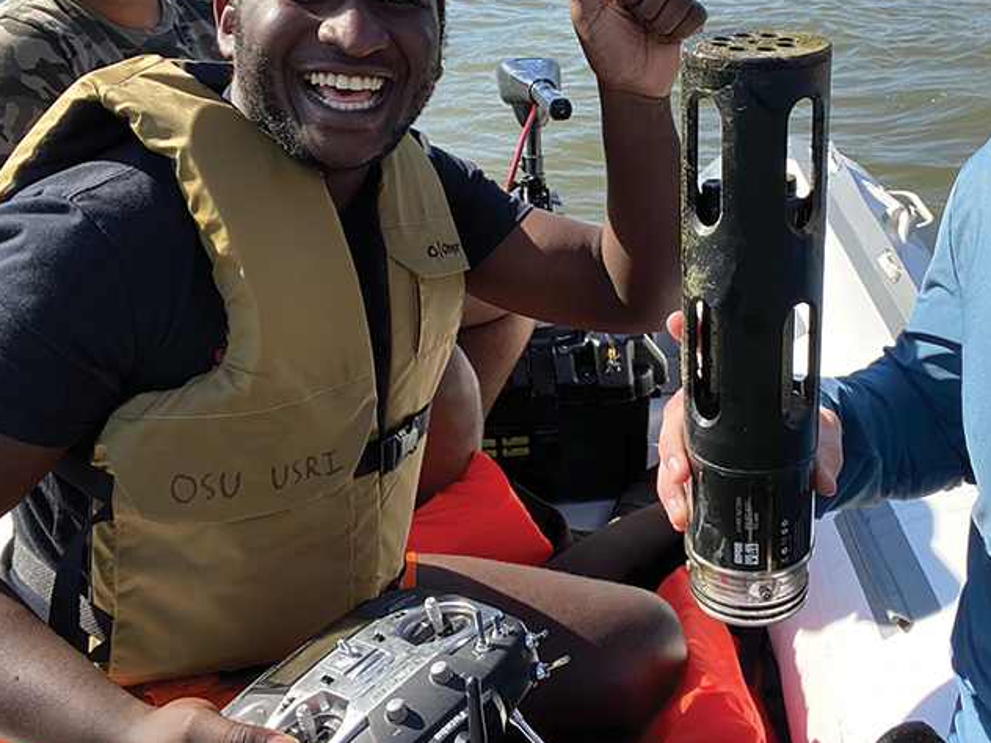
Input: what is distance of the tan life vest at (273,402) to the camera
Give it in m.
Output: 1.31
